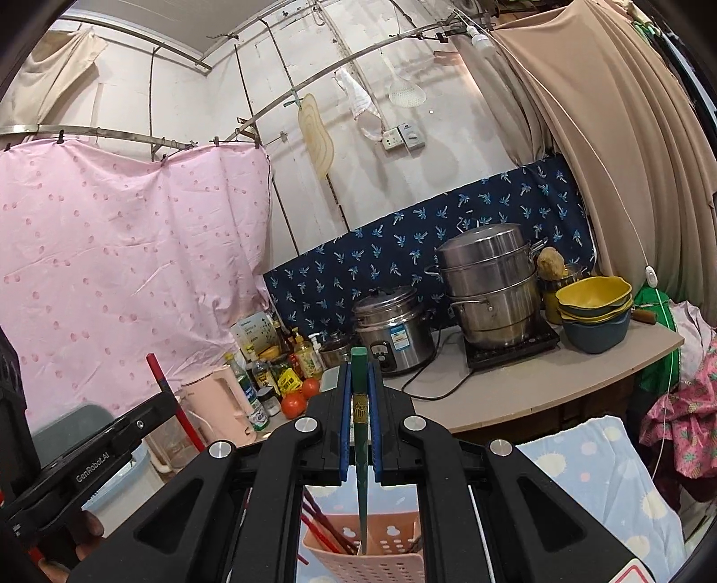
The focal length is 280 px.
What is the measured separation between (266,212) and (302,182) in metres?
0.233

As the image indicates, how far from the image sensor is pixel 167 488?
4.5cm

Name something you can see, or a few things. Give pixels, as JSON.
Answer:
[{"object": "blue dotted cloth", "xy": [600, 471]}, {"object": "green chopstick", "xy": [359, 448]}]

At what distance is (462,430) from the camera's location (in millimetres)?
536

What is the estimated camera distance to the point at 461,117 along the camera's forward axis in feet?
3.203

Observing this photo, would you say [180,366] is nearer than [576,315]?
No

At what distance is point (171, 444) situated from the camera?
60.1 centimetres

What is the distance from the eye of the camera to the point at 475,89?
0.915 meters

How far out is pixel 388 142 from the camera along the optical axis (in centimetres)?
105.9

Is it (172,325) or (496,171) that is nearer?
(172,325)

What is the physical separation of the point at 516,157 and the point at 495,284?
0.708m

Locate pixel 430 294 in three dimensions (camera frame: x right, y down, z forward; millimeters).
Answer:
(284, -29, 1106)

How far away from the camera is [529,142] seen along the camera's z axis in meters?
0.826

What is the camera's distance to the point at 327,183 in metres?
1.217

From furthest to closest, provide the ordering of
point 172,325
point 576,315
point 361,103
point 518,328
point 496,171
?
point 496,171, point 361,103, point 172,325, point 518,328, point 576,315

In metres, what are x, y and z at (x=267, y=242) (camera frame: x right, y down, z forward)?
(-0.467, -0.294, 1.319)

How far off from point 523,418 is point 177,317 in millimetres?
1081

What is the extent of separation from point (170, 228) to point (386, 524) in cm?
112.2
